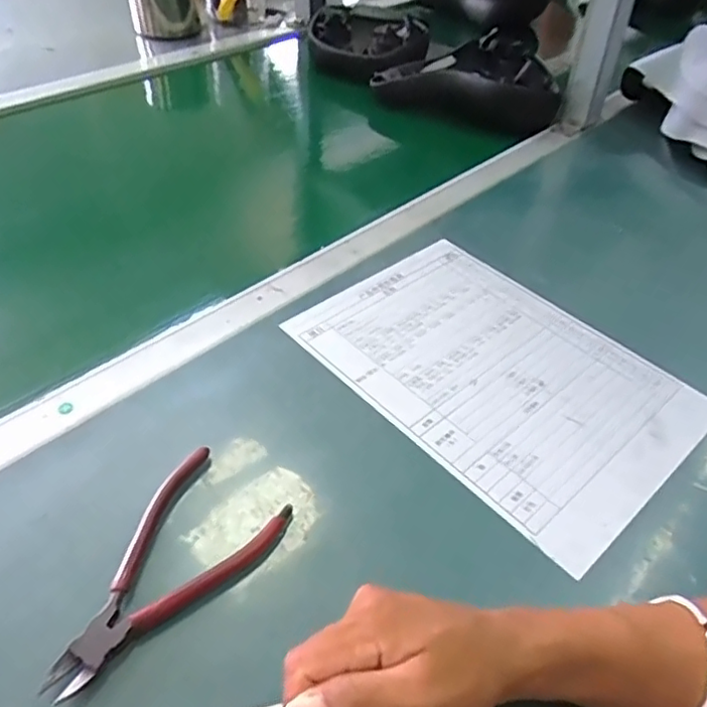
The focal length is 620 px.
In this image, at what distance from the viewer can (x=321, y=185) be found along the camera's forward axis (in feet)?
4.196

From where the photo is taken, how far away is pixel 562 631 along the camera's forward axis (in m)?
0.292

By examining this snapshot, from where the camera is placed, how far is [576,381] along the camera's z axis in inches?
19.55

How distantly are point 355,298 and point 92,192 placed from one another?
0.894m

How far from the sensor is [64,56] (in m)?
0.956

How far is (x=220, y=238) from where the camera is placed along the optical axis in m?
1.371

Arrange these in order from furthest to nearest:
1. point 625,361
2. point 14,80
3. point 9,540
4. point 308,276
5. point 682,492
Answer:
point 14,80 → point 308,276 → point 625,361 → point 682,492 → point 9,540

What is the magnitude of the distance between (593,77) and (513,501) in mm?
602

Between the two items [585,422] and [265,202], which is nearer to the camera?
[585,422]

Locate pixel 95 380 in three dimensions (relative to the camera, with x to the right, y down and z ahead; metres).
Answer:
(-0.196, 0.020, 0.475)

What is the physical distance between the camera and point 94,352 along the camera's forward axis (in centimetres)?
138.8

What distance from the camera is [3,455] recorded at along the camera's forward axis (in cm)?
42.1

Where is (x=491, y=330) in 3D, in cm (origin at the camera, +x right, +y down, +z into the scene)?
(12.0, -2.0, 53.7)

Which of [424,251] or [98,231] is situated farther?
[98,231]

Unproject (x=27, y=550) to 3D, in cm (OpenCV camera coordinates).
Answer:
(-19.5, 11.8, 37.7)

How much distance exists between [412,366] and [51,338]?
3.518ft

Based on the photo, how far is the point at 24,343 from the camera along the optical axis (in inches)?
50.94

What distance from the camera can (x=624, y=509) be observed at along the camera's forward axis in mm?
418

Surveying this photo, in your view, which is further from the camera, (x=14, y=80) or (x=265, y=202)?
(x=265, y=202)

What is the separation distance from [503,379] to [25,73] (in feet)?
2.903

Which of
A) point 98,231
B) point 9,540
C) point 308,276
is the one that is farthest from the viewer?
point 98,231

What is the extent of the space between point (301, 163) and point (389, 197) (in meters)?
0.257

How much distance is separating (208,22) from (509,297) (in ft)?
2.833
